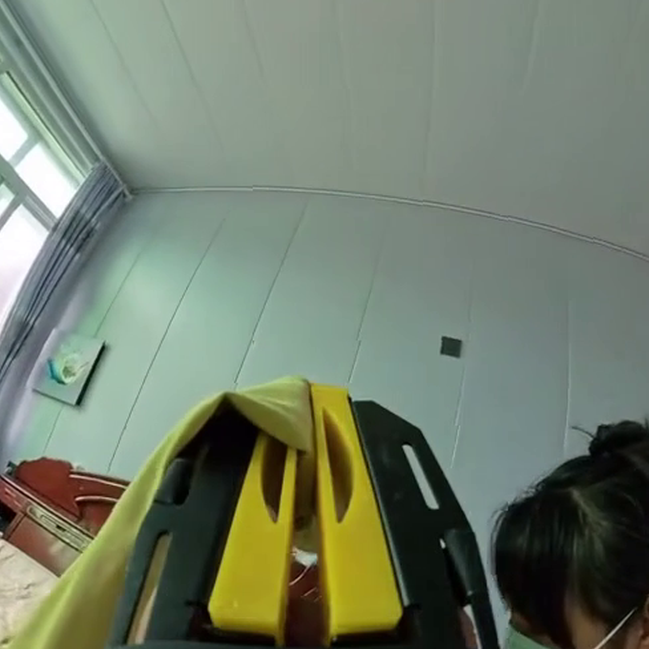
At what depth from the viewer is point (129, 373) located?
2.678 meters

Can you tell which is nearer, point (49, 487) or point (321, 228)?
point (49, 487)

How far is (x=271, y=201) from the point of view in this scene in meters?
3.505

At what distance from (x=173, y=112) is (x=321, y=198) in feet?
5.154

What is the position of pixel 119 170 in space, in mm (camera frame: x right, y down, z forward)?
(-2288, -1844, 3754)

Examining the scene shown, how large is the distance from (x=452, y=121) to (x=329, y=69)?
946 mm

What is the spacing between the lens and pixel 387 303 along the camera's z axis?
2.736m

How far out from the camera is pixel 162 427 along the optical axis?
7.743ft

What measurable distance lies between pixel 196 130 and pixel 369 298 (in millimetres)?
2211

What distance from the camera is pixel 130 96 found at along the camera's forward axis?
2837 millimetres

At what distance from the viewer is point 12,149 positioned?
2650mm

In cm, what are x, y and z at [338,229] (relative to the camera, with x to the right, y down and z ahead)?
(12.2, -82.0, 319.1)

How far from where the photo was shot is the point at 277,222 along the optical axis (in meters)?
3.330

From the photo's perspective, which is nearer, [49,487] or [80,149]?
[49,487]

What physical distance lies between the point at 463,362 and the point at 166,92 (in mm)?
3224

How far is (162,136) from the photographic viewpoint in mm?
3241

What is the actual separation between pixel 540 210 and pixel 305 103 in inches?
82.14

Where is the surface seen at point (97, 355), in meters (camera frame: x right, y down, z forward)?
(-1.916, 0.203, 2.802)

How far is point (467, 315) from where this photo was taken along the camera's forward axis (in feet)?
8.604

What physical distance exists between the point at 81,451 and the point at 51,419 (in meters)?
0.511
